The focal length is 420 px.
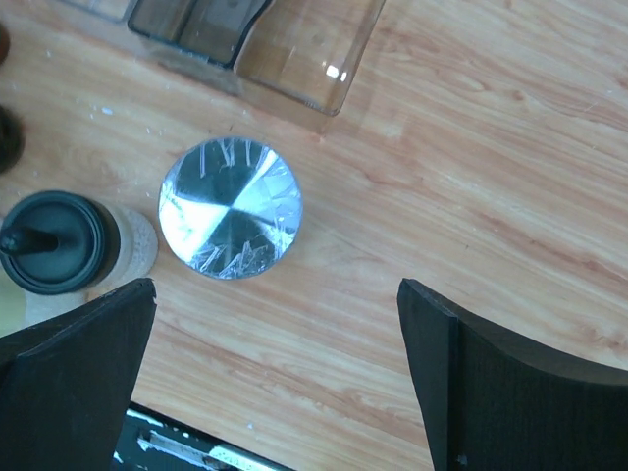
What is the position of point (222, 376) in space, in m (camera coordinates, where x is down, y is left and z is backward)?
(0.116, 0.076, -0.345)

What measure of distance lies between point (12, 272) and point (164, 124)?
172mm

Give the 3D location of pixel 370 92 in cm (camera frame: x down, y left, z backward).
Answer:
(-12.3, -4.8, -36.5)

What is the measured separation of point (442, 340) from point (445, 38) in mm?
341

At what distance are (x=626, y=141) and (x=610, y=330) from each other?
166mm

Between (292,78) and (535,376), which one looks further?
(292,78)

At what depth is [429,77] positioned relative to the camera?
37.0 cm

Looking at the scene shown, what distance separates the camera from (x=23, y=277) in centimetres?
23.1

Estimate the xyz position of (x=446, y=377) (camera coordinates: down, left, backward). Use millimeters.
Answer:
(34, -32, -104)

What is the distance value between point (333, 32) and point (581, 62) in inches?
8.74

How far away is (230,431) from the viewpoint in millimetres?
343

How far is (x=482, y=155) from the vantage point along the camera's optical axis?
37.1 cm

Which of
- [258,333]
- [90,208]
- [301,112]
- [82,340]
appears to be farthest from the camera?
[258,333]

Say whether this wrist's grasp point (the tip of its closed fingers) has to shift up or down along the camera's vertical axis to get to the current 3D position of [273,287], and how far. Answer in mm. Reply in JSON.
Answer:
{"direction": "down", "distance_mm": 25}

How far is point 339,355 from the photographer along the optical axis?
0.354 metres

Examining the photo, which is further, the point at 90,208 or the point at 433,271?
the point at 433,271

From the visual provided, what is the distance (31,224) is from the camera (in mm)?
231

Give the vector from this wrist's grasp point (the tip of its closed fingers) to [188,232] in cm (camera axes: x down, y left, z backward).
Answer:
(-2.0, 4.5, -4.7)

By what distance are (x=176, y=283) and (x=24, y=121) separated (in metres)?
0.187

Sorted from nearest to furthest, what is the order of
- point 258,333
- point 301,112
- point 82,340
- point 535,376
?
point 535,376 → point 82,340 → point 301,112 → point 258,333

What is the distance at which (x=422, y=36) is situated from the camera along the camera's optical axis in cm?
37.1

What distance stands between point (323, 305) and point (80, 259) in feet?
0.627

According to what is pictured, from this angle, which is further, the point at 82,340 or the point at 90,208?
the point at 90,208

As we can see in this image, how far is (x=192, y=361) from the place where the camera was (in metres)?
0.343

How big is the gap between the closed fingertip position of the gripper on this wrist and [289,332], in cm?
21.2

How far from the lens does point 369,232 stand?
1.182 feet

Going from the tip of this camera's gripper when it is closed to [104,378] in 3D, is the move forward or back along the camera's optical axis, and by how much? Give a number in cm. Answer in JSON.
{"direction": "back", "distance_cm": 4.1}
